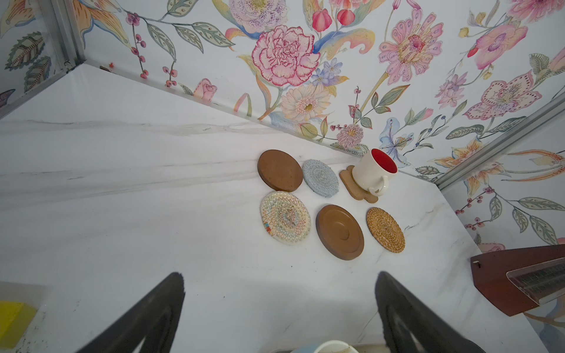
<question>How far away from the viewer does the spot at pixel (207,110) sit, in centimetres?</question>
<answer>47.8</answer>
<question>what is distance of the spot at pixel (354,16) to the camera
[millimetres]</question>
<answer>428</answer>
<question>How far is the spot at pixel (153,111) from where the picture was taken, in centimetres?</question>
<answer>41.1</answer>
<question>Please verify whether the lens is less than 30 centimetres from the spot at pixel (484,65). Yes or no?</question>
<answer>No</answer>
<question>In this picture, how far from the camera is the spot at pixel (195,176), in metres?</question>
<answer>0.358</answer>
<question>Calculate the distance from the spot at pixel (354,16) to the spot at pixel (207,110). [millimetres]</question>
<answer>381</answer>
